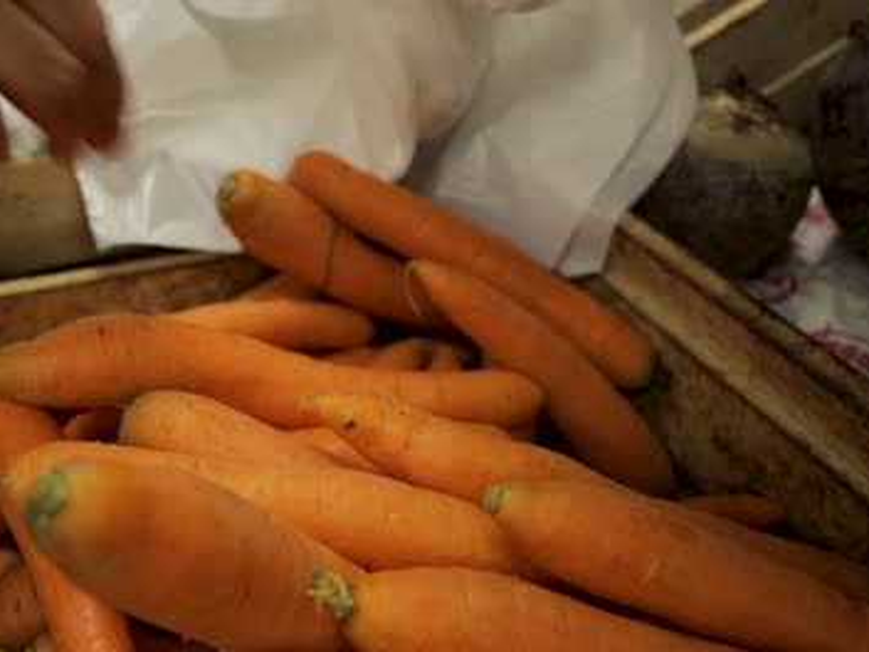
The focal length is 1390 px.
Q: How broad is the dark root vegetable located at (734, 183)? No need to be exact.
A: Around 8 centimeters
Q: whats closer to the camera the dark root vegetable located at (734, 183) or the orange carrot located at (228, 374)
A: The orange carrot
